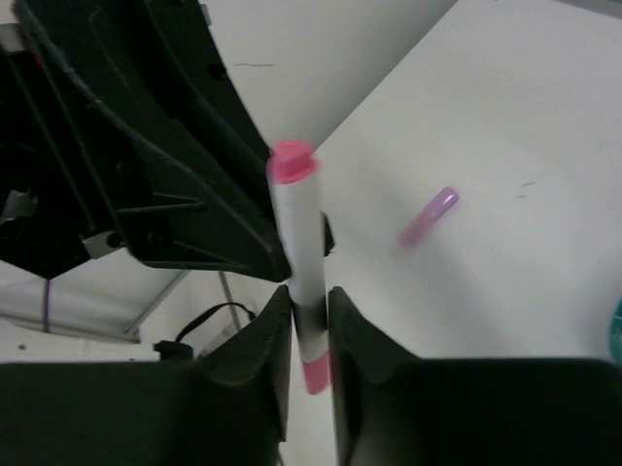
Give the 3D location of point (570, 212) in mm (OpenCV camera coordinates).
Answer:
(278, -28, 417)

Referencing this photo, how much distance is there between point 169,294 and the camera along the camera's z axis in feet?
2.790

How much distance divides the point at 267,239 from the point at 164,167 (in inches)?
1.93

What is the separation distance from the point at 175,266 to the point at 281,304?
0.051m

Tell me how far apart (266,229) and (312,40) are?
26.32 inches

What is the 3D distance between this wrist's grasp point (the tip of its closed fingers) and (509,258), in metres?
0.367

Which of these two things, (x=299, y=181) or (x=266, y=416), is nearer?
(x=266, y=416)

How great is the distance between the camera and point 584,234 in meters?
0.400

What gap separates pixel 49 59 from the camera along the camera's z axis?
127 mm

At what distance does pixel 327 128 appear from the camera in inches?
31.83

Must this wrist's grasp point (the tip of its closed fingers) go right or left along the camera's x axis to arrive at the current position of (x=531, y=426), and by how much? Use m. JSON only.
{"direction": "right", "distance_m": 0.020}

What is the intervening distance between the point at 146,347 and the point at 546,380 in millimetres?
562

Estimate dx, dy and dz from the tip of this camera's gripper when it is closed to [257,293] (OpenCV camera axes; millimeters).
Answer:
(-107, 79, 539)

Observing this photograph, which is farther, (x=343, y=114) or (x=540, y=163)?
(x=343, y=114)

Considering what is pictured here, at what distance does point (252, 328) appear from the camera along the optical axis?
99 mm

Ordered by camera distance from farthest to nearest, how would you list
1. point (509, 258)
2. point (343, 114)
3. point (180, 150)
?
point (343, 114), point (509, 258), point (180, 150)

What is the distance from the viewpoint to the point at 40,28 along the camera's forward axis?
11.8 cm

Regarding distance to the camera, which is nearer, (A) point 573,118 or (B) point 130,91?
(B) point 130,91

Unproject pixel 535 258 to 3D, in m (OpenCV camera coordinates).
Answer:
(0.242, 0.023, 0.421)

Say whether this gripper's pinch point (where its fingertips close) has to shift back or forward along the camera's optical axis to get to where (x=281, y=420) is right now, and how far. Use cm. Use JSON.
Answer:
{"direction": "back", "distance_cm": 5.9}

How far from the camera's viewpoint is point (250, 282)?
71.2cm

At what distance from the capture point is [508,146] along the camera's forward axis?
491 millimetres

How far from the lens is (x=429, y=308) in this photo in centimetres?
47.8

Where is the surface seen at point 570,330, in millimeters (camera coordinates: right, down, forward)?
(252, 93, 377)

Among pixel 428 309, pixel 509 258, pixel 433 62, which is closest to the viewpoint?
pixel 509 258

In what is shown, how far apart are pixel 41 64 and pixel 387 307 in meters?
0.455
